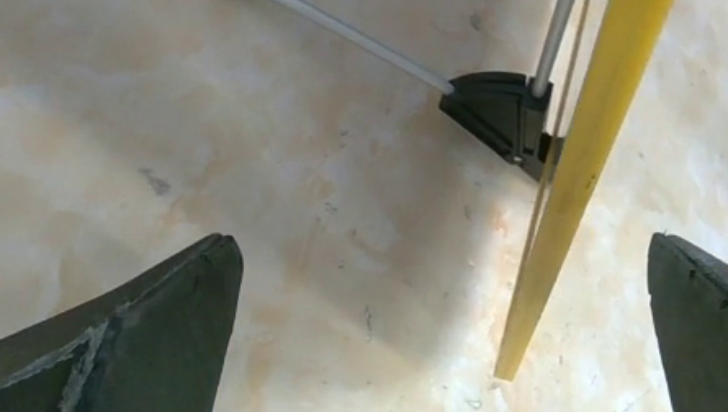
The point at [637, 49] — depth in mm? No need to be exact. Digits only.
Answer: 69
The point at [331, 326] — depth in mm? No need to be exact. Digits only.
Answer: 235
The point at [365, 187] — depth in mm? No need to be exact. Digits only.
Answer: 253
